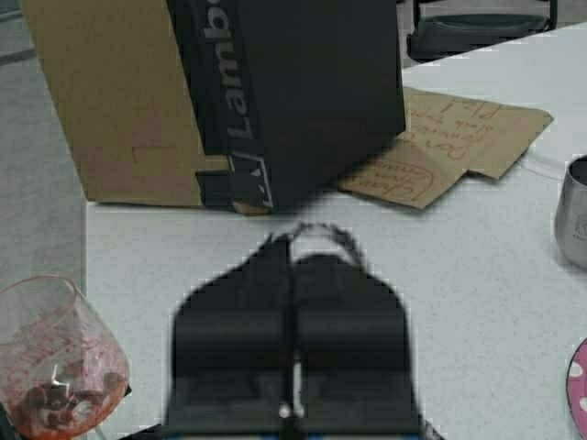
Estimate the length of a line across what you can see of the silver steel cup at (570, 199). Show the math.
Physical size ≈ 10.1 cm
Edges: (570, 163), (570, 261)
Size in the image = 261 − 163 = 98 px
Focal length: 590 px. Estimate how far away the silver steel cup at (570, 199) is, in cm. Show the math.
Depth = focal length × physical size ÷ size in the image = 590 × 10.1 ÷ 98 = 60.8 cm
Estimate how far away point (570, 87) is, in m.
0.946
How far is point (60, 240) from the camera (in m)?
2.220
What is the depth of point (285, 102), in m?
0.659
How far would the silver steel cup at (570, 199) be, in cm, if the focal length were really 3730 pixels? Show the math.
Depth = focal length × physical size ÷ size in the image = 3730 × 10.1 ÷ 98 = 384.4 cm
